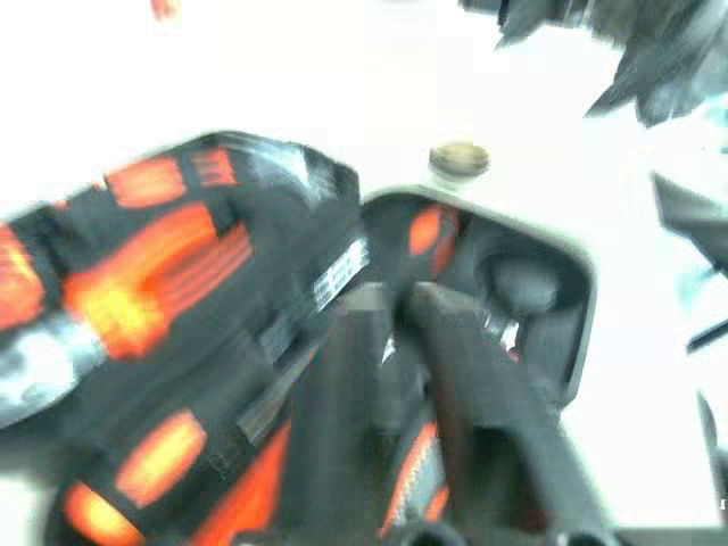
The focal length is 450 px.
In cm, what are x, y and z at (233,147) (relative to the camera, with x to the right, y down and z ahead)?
(-8.7, -8.7, 30.4)

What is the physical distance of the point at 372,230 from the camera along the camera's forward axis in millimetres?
258

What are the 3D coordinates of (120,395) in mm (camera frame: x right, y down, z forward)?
(-89, 44, 165)

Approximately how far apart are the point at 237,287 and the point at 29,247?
0.106m

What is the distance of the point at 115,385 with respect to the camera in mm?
168

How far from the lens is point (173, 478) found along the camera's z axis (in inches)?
5.79

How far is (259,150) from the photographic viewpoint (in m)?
0.301

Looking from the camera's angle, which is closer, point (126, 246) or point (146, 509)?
point (146, 509)

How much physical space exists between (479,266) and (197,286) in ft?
0.460

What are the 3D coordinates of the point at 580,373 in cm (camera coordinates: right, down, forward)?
(9.1, 4.1, 18.7)

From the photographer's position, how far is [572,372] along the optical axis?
18.7cm

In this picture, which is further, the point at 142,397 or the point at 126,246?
the point at 126,246

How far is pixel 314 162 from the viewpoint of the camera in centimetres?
29.7

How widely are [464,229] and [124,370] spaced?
0.610ft

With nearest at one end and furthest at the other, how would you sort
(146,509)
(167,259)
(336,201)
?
(146,509) → (167,259) → (336,201)

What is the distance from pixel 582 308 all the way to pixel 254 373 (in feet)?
0.512

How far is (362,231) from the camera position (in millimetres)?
255

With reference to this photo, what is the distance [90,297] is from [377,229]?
0.483 ft

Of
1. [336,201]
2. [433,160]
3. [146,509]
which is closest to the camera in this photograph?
[146,509]

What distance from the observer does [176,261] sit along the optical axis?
0.734ft

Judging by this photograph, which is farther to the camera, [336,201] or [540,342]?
[336,201]

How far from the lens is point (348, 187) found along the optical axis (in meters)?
0.279

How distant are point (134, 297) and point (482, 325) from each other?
0.565 ft
